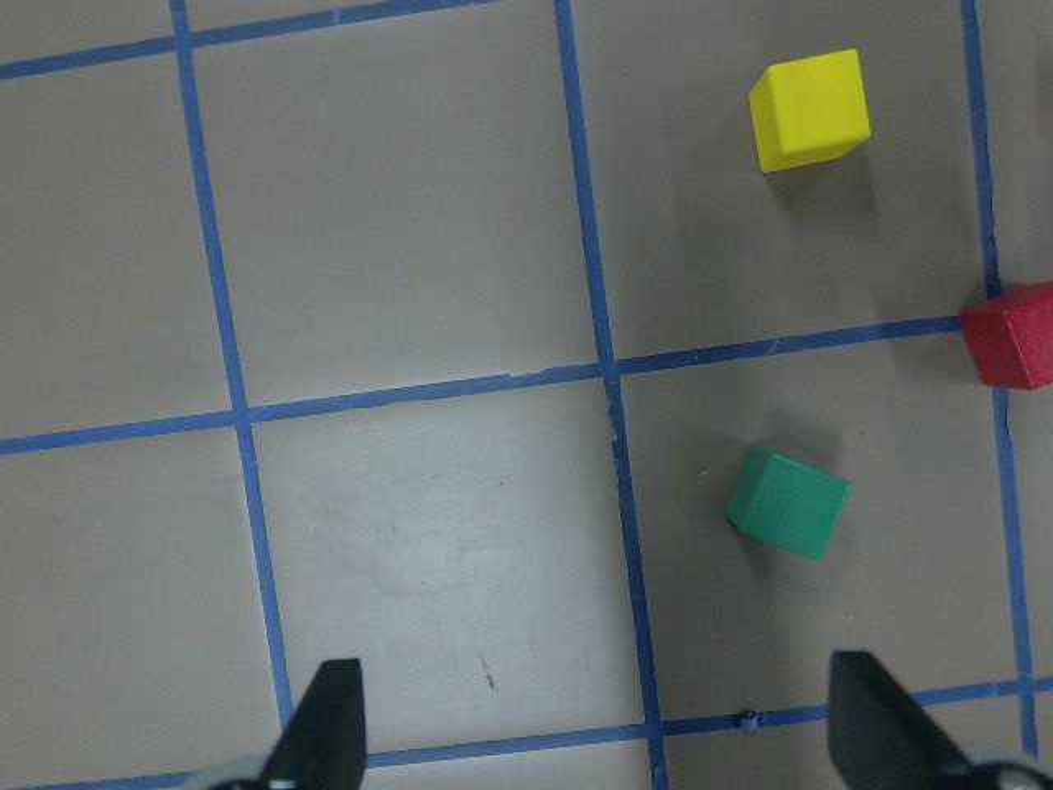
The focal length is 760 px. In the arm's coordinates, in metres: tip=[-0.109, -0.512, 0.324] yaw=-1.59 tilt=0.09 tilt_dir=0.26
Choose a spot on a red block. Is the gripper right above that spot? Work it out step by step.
Red block: at (1007, 329)
Spot straight below the gripper: (568, 475)
Gap right in the image ≈ 0.247 m
Gap up in the image ≈ 0.084 m
Image right, in the arm's axes = (cos(yaw), sin(yaw)) = (cos(-1.59), sin(-1.59)) = (-0.019, -1.000)
Image up, in the arm's axes = (-sin(yaw), cos(yaw)) = (1.000, -0.019)
Move = gap right × image right + gap up × image up = 0.247 × (-0.019, -1.000) + 0.084 × (1.000, -0.019) = (0.079, -0.249) m
Goal = tip + move = (-0.109, -0.512) + (0.079, -0.249) = (-0.030, -0.761) m
Distance to move = √(0.079² + (-0.249)²) = 0.261 m
Lined up (within 0.02 m)? 0.261 ≥ 0.02, so no
